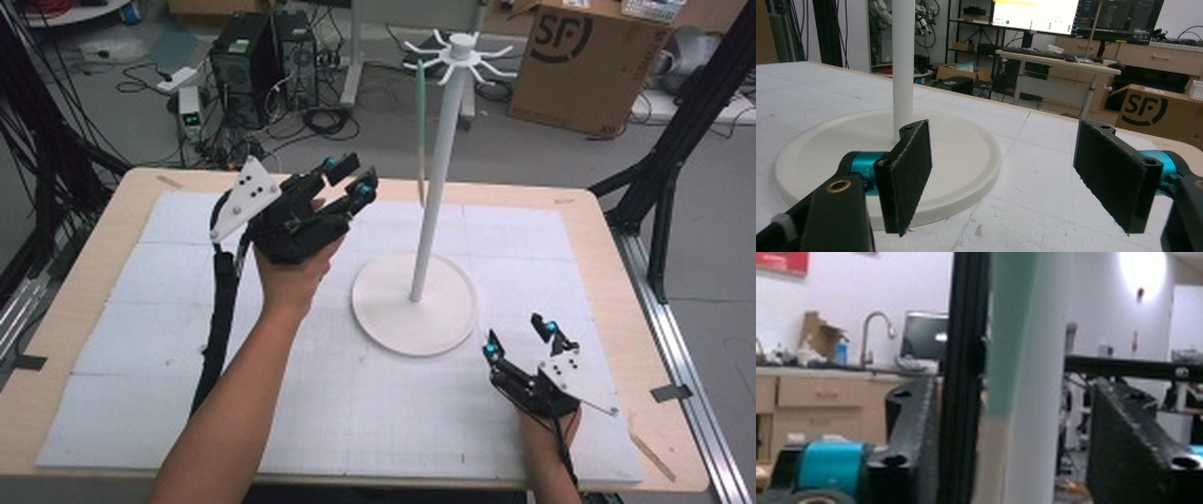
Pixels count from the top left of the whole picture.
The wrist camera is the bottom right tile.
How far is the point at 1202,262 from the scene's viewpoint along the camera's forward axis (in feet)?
19.272

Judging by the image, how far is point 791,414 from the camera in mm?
2735

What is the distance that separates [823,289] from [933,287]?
878 millimetres

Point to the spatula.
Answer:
(996, 475)

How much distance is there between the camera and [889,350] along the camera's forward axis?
362.0 cm

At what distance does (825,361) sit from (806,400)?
41.9 centimetres

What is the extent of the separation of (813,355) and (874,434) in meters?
0.596

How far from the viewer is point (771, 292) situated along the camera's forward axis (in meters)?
3.052

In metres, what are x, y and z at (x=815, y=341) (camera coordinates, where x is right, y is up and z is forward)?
(-1.001, 0.222, 3.225)

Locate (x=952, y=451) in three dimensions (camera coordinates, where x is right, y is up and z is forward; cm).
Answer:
(-7.2, -19.4, 139.5)

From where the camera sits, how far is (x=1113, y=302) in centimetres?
537.6

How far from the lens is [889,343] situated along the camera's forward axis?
3.619m

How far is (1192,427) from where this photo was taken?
4.988 metres

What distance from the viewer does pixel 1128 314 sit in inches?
217.17
